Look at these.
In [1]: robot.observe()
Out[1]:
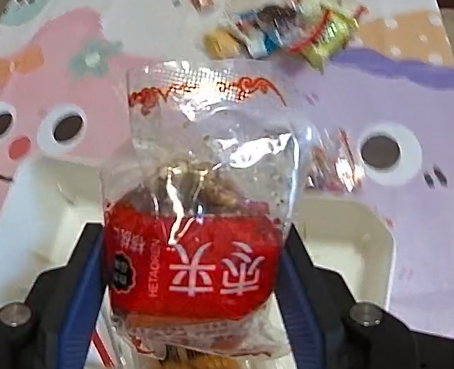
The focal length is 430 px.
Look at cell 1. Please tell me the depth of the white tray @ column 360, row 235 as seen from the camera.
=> 13 inches
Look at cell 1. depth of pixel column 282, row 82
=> 17 inches
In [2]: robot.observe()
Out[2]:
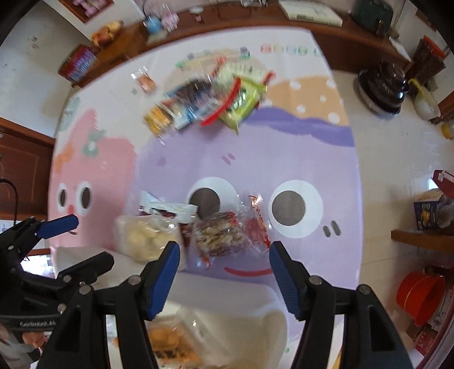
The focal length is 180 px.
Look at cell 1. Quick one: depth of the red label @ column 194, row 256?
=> 4 inches
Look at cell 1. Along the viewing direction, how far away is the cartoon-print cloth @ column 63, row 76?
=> 20 inches
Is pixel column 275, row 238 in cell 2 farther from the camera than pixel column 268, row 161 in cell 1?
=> yes
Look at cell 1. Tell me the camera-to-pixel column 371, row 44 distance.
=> 17 inches
